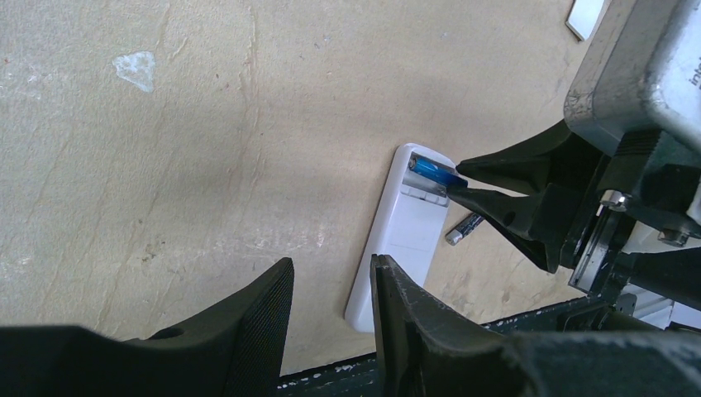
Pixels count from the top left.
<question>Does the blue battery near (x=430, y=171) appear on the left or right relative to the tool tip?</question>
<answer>My answer: right.</answer>
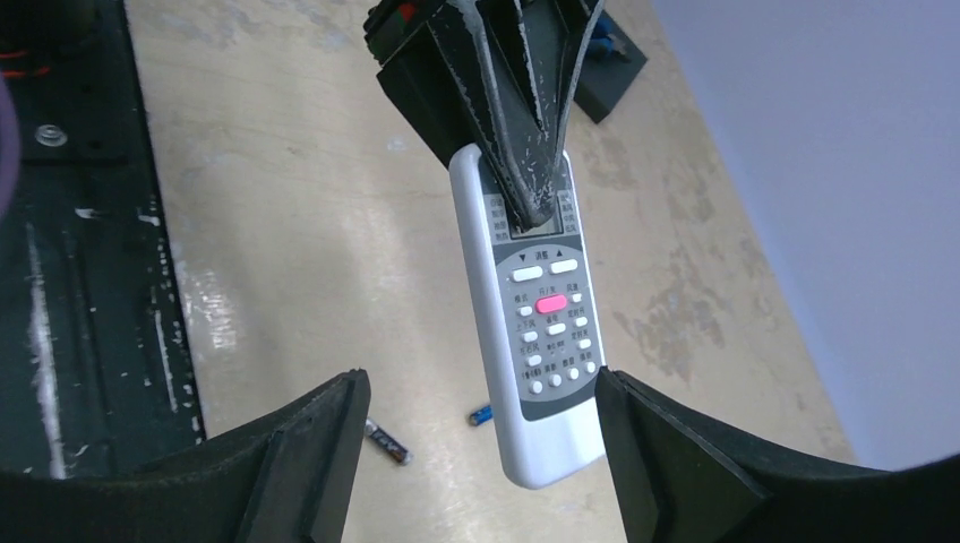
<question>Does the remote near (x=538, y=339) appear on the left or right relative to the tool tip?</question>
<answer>My answer: right.</answer>
